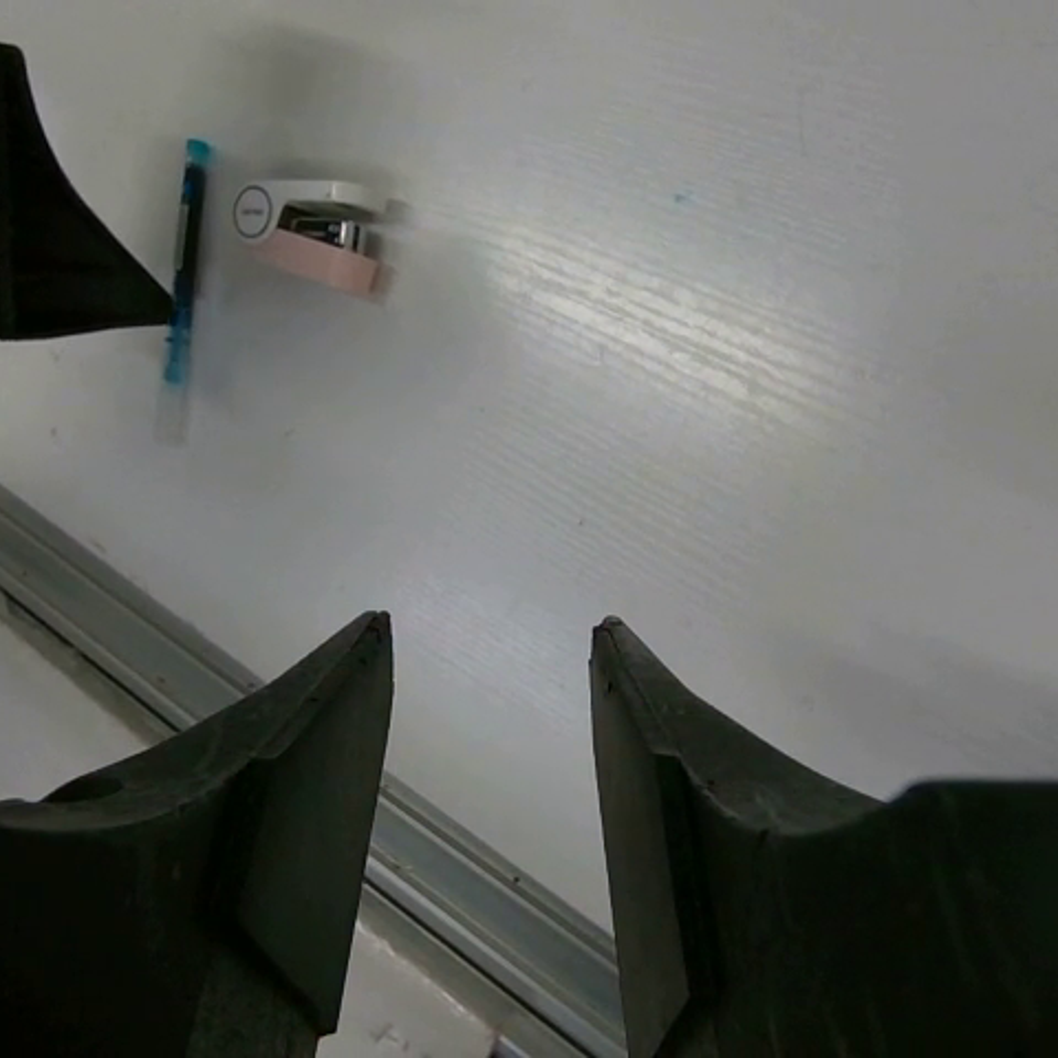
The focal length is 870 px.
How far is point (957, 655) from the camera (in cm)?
26.9
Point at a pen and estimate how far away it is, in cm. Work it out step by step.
Location: (173, 419)
Opposite edges: (170, 441), (197, 138)
Size in the image = sqrt((197 - 170)^2 + (441 - 138)^2) = 304 px
True size: about 14.1 cm
Depth = focal length * true size / size in the image = 870 * 14.1 / 304 = 40.4 cm
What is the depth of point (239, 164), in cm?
38.9
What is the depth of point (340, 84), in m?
0.362
